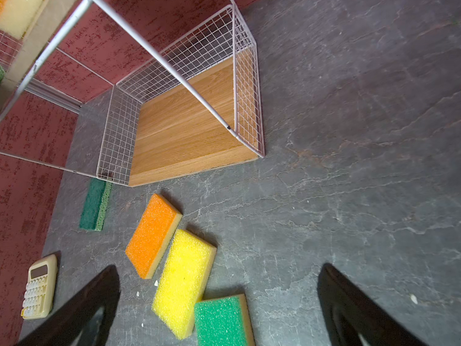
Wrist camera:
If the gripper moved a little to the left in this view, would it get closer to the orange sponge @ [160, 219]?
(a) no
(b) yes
(b) yes
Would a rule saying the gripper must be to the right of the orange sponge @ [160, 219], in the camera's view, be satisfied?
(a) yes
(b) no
(a) yes
